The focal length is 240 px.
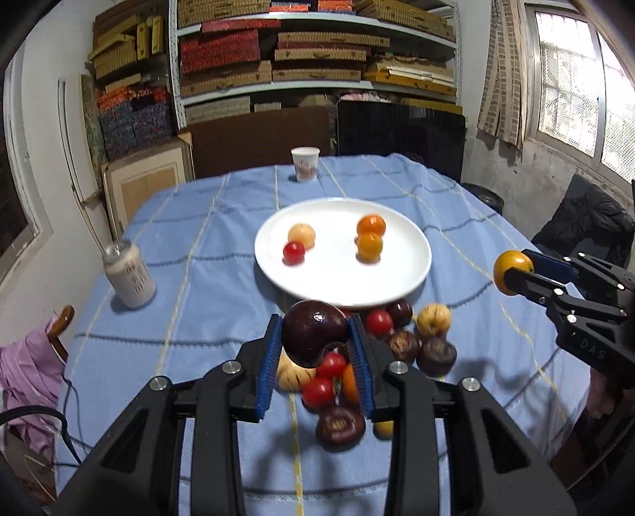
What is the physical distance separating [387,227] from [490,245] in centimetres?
21.5

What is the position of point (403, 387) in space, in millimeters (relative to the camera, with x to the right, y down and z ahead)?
(27, 38, 64)

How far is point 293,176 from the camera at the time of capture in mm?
663

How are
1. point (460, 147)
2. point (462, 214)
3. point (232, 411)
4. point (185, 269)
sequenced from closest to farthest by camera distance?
point (232, 411)
point (185, 269)
point (462, 214)
point (460, 147)

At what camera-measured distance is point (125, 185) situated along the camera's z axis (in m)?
1.10

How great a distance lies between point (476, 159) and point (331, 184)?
1555 millimetres

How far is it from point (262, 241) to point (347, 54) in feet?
4.51

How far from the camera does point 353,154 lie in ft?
4.46

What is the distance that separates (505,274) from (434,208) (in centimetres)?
39.0

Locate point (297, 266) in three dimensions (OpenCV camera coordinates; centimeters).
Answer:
(-2.4, 0.7, 34.6)

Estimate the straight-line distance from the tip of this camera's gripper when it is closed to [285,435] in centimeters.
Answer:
13.1

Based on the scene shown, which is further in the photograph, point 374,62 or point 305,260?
point 374,62

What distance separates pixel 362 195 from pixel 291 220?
0.719 ft

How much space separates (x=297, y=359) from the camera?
108 millimetres

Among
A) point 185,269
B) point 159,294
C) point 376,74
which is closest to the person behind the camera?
point 159,294

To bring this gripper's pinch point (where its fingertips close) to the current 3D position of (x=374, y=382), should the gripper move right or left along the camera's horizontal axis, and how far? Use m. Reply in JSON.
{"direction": "right", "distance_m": 0.019}

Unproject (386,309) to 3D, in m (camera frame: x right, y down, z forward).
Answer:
(0.083, 0.054, 0.268)

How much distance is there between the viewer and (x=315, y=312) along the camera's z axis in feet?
0.37

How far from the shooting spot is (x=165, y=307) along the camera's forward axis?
11.68 inches

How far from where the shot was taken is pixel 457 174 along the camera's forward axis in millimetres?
1566

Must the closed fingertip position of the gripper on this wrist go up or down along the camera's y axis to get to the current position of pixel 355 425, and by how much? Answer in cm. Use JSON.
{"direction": "down", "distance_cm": 10.2}

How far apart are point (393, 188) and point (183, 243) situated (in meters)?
0.51

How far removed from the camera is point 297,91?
122.1cm

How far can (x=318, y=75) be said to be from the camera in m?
1.12

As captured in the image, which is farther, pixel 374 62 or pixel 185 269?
pixel 374 62

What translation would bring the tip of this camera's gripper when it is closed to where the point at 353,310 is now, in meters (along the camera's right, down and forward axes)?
(0.044, 0.020, 0.138)

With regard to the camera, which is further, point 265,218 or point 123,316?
point 265,218
